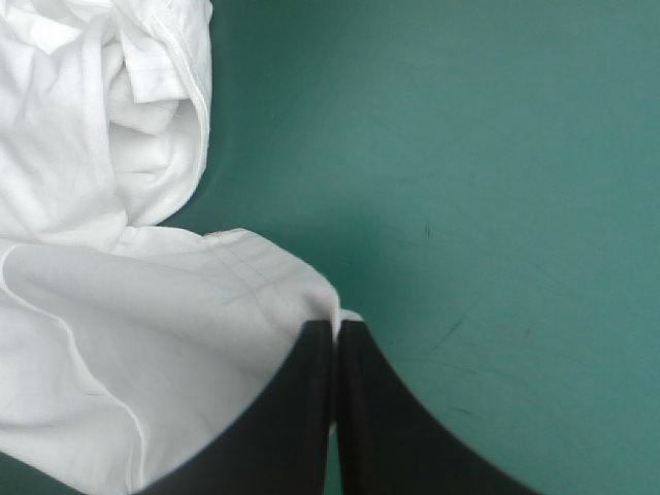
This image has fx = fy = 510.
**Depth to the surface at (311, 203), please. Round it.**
Approx. 28 centimeters.

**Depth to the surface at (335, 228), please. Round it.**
Approx. 28 centimeters.

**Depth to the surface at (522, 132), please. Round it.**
Approx. 27 centimeters.

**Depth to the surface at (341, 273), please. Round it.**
Approx. 28 centimeters.

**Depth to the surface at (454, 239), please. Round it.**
Approx. 27 centimeters.

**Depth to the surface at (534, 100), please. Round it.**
Approx. 27 centimeters.

